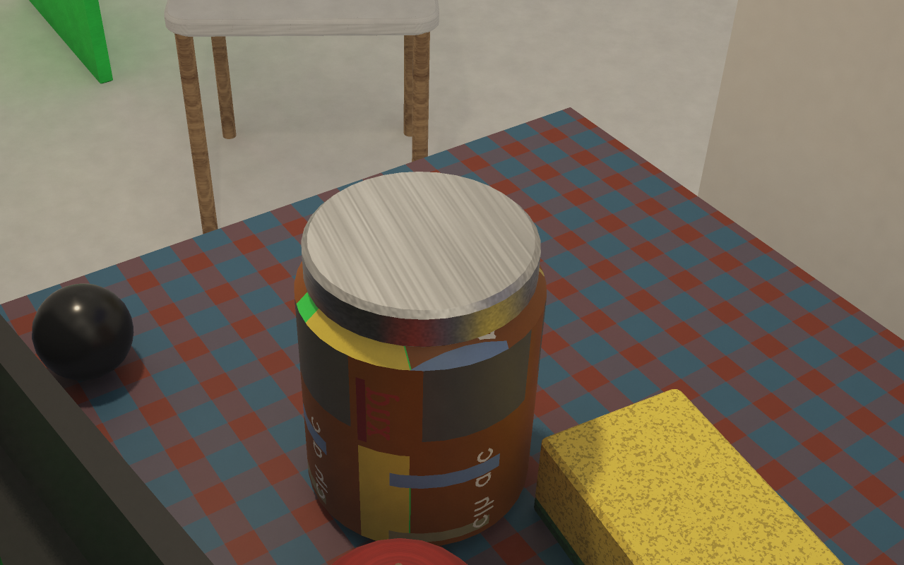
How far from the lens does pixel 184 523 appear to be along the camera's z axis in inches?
16.14

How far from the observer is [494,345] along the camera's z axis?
349 mm

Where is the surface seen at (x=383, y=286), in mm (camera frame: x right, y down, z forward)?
(-21, 1, 341)

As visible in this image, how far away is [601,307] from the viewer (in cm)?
51.1

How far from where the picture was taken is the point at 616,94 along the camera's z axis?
8.273 feet

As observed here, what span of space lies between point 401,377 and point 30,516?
0.162 m

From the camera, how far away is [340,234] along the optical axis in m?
0.361

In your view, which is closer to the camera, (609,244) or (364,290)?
(364,290)

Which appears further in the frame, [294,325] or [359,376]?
[294,325]

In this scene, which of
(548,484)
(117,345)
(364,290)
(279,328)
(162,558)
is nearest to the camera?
(162,558)

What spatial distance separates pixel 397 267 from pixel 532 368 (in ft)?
0.202

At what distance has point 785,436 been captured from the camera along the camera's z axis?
17.81 inches

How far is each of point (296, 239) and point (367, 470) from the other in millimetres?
193

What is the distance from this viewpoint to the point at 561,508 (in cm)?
39.6

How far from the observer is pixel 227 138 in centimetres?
233.2

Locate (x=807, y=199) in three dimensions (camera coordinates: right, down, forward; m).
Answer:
(0.227, -0.053, 0.711)

